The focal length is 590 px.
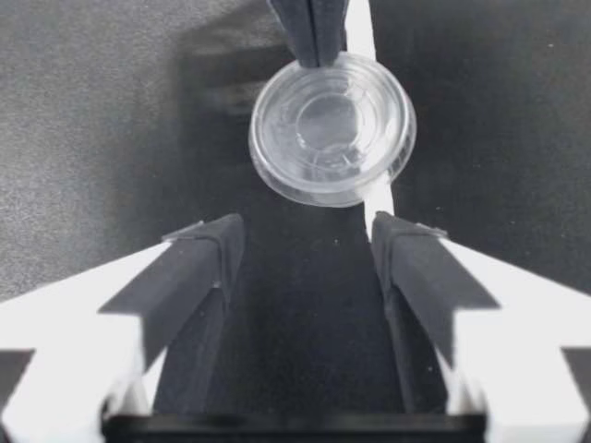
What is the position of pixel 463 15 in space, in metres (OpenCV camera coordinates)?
(0.061, -0.076, 0.209)

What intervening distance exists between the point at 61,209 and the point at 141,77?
0.189ft

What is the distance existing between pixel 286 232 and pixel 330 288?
0.02 metres

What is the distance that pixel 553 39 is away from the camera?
200 millimetres

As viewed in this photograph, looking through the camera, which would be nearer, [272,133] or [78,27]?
[272,133]

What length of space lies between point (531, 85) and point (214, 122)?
10.9 cm

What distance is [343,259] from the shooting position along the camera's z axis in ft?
0.61

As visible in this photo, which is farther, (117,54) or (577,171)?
(117,54)

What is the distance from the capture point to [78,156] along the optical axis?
0.21m

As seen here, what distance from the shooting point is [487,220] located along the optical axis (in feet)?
0.60

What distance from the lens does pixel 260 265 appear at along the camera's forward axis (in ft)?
0.62

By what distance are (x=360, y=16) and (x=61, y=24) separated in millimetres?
120

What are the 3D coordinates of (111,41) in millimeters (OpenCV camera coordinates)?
(-71, -74, 229)

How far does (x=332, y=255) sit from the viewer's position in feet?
0.61

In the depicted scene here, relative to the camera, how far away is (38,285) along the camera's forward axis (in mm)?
199

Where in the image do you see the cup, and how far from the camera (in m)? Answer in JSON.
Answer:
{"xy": [331, 125], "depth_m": 0.176}

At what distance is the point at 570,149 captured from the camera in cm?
18.7
